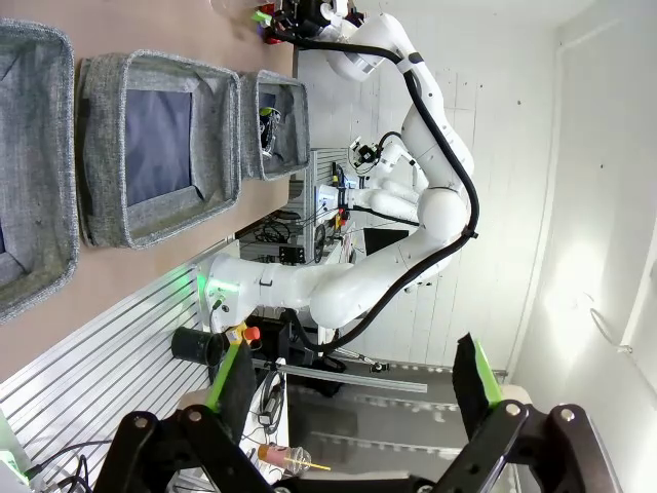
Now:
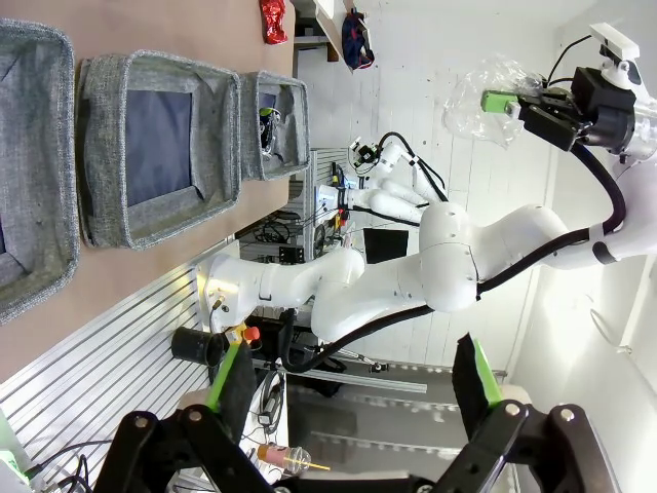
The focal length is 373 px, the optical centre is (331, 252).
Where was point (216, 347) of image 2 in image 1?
[216, 347]
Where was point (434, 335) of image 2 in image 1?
[435, 335]
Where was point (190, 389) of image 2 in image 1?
[190, 389]
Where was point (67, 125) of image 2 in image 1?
[66, 125]
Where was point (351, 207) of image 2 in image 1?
[351, 207]
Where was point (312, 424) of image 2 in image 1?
[313, 424]
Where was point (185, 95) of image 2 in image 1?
[185, 94]
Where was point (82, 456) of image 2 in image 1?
[82, 456]
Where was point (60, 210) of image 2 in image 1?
[59, 209]
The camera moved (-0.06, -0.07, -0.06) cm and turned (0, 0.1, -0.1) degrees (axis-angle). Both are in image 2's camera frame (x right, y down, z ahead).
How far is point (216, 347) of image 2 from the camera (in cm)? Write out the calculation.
Match in image 1: (216, 347)
Lens distortion: too large to triangulate
Depth by eye ~ 83.0 cm
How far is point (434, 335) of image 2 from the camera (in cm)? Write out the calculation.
Match in image 1: (435, 335)
Lens distortion: small
Corrected for the turn = (435, 335) rotated by (0, -0.1, 0.1) degrees = (434, 335)
Shift in x = 434 - 434 = 0 px, too small to triangulate
Depth by eye ~ 383.2 cm
